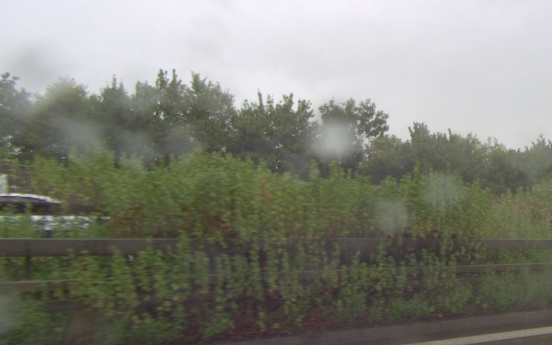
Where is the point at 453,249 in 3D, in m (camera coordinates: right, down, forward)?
(2.66, 1.10, 7.65)

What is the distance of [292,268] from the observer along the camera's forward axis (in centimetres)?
650

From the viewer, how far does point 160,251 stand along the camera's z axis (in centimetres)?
608

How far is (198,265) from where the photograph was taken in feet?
19.8

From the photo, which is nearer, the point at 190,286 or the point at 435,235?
the point at 190,286

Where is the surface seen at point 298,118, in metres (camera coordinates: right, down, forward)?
(1.38, -3.02, 31.36)

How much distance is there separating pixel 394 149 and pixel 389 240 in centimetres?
2997

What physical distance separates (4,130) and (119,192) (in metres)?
24.2

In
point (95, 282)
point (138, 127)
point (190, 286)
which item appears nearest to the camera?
point (95, 282)

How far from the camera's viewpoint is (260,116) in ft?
101

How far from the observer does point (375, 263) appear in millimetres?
7042

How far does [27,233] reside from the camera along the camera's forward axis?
6.97 m

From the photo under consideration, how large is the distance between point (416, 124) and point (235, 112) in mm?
13087

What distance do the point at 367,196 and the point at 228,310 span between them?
2632mm

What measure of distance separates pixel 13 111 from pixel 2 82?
2588 millimetres

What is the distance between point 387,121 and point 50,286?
28.3 m

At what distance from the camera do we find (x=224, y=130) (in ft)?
110

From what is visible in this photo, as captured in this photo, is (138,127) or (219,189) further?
(138,127)

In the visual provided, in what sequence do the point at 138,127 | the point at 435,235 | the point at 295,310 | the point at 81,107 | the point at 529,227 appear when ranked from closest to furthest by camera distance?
the point at 295,310
the point at 435,235
the point at 529,227
the point at 81,107
the point at 138,127

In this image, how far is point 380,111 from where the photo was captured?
32.1 m

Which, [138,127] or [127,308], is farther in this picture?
[138,127]

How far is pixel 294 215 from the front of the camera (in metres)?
6.97

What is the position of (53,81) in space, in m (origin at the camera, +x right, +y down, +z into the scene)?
(-10.94, -4.30, 28.26)
